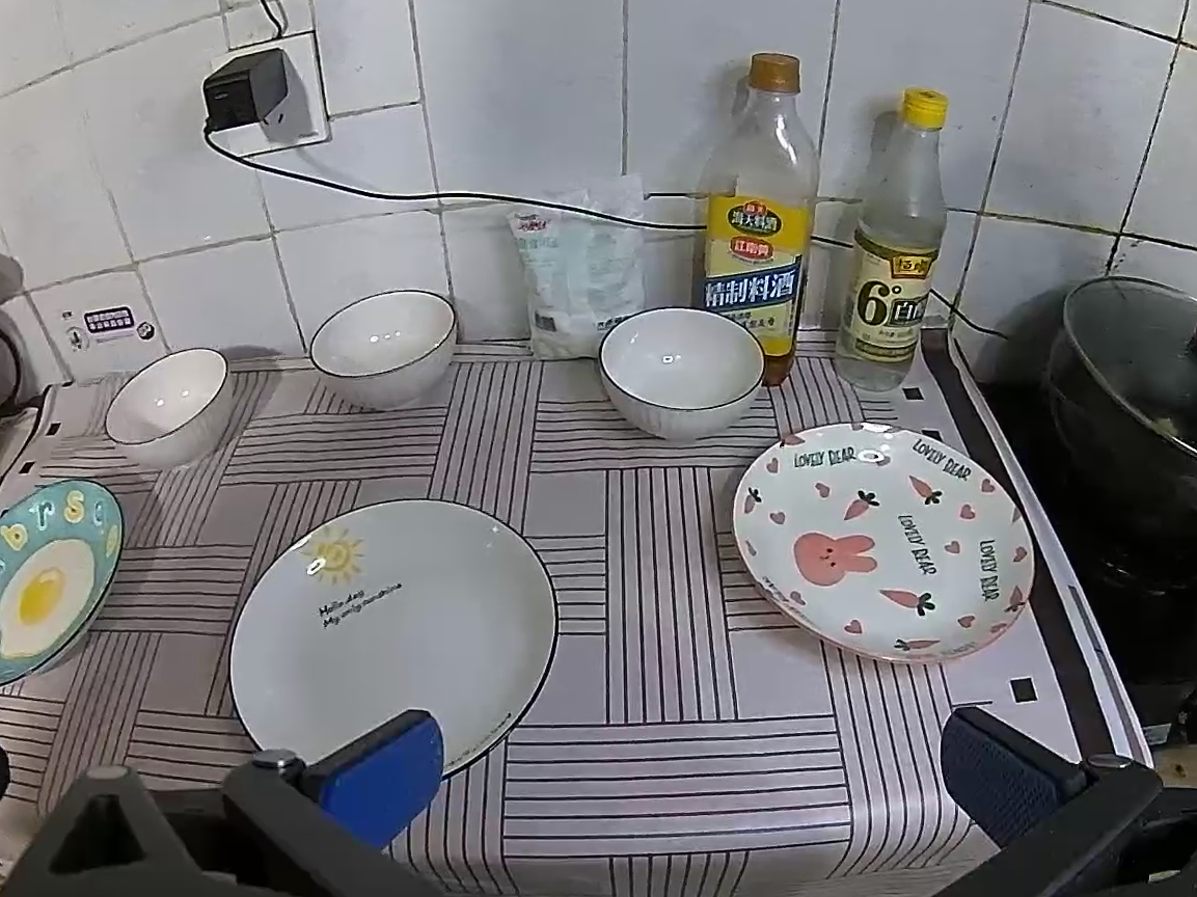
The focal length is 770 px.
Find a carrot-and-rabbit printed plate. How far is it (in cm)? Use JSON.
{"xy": [882, 541], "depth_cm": 51.9}
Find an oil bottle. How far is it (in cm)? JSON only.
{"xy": [761, 171], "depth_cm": 49.8}
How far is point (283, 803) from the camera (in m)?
0.08
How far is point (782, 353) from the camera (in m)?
0.60
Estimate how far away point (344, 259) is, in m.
0.58
